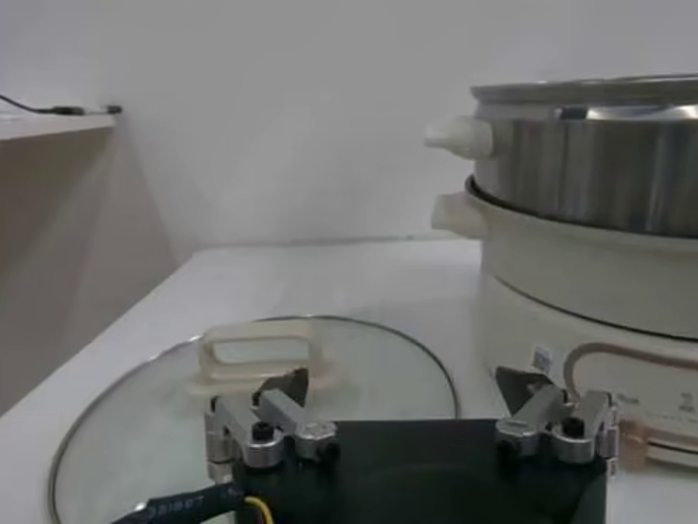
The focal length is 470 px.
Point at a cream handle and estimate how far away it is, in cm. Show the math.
Location: (271, 329)
Opposite edges: (200, 353), (321, 346)
Apparent size = sqrt((321 - 200)^2 + (353 - 346)^2) = 121 px
Real size ≈ 8.8 cm
Distance from the camera = focal length * real size / apparent size = 470 * 8.8 / 121 = 34.2 cm
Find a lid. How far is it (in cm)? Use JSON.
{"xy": [128, 457], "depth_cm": 31.5}
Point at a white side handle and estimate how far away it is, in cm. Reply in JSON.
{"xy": [457, 217], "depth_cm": 34.8}
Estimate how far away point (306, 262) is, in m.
0.653
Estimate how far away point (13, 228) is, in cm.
73.3
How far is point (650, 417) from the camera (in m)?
0.263
